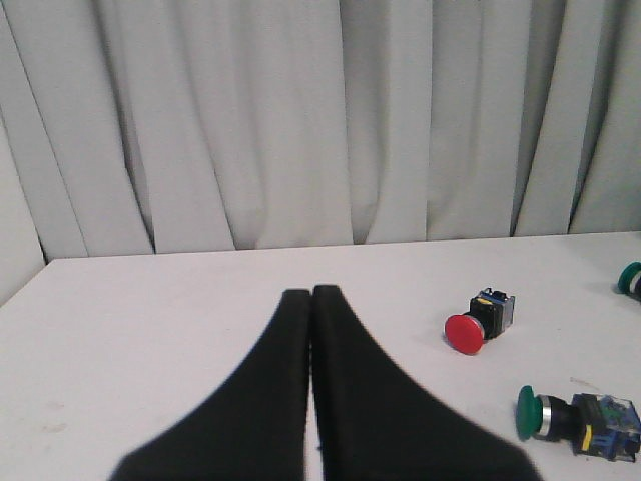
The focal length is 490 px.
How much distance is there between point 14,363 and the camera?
1.647 ft

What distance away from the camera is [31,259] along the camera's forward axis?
2.227ft

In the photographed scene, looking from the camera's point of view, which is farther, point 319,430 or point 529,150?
point 529,150

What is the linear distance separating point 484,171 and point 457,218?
0.079m

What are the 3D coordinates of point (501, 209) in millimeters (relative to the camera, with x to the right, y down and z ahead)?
(258, -12, 705)

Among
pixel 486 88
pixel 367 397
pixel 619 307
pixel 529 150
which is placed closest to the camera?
pixel 367 397

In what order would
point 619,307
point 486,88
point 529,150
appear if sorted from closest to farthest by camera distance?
point 619,307 < point 486,88 < point 529,150

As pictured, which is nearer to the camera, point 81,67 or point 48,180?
point 81,67

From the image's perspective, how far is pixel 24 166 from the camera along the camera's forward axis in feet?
2.110

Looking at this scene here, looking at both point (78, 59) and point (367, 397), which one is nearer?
point (367, 397)

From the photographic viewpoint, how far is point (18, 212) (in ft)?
2.141

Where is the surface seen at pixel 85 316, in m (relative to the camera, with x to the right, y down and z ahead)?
(-0.276, 0.114, 0.579)

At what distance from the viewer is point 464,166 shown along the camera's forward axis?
0.686 m

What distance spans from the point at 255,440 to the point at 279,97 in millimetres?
592

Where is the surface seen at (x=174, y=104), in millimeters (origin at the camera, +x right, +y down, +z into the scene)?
(-182, -142, 614)

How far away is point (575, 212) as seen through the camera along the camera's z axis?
72.5 centimetres

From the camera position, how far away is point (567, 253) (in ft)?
2.283

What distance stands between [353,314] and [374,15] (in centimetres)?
55.0

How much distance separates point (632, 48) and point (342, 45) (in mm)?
358

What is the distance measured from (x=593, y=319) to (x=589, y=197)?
0.231m

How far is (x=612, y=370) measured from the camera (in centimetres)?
46.6

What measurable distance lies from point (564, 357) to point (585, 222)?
0.311m

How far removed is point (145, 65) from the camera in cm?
59.0
